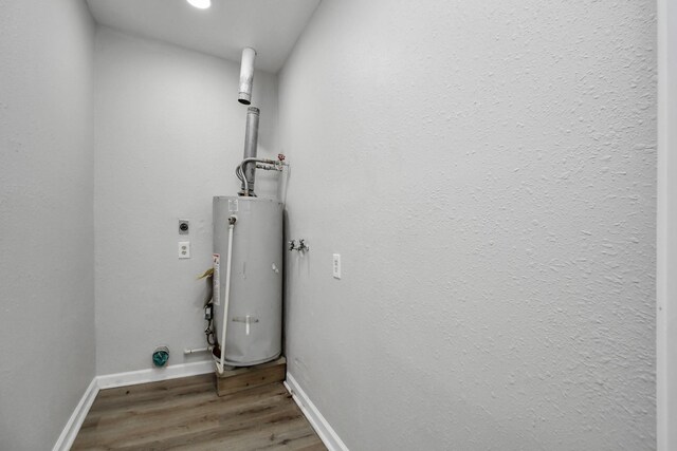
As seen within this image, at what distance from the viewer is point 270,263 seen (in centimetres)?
195

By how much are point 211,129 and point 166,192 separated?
0.57 m

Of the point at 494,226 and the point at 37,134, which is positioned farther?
the point at 37,134

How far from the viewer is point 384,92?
1.12 meters

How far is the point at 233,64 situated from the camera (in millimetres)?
2244

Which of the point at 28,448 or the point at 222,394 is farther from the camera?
the point at 222,394

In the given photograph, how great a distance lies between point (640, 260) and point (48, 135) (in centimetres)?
197

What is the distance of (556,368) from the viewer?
598 mm

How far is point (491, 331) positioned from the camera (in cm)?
73

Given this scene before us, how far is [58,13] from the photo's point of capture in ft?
4.43

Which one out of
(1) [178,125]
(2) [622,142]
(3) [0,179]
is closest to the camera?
(2) [622,142]

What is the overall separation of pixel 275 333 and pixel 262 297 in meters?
0.29

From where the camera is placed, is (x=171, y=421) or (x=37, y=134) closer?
(x=37, y=134)

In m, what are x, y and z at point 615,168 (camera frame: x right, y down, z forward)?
(0.50, -0.10, 0.52)

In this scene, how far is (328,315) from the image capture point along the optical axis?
1.53 m

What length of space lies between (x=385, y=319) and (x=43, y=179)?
1523mm

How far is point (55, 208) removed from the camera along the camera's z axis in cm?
131

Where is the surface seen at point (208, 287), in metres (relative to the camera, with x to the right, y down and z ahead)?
(-0.99, 0.47, 2.18)

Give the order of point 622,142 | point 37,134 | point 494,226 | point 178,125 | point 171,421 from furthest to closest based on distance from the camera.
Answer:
1. point 178,125
2. point 171,421
3. point 37,134
4. point 494,226
5. point 622,142

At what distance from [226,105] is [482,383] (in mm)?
2346

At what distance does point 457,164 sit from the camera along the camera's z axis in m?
0.82

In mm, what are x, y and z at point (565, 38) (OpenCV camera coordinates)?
(463, -382, 584)

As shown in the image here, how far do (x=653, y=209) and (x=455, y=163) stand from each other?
16.7 inches
